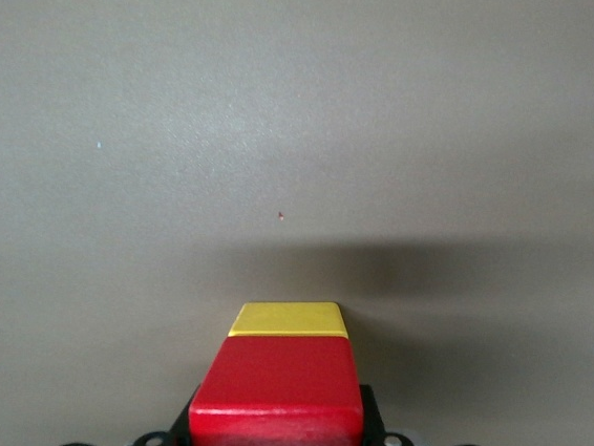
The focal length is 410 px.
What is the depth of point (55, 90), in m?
0.196
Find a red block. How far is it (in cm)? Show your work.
Location: (277, 405)
Edge pixels: (190, 417), (362, 417)
Span in pixels = 362 − 190 = 172 px
Real span ≈ 5.0 cm
Depth = focal length × real span / span in pixels = 410 × 5.0 / 172 = 11.9 cm
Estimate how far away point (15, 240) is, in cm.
20.7
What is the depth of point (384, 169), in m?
0.207
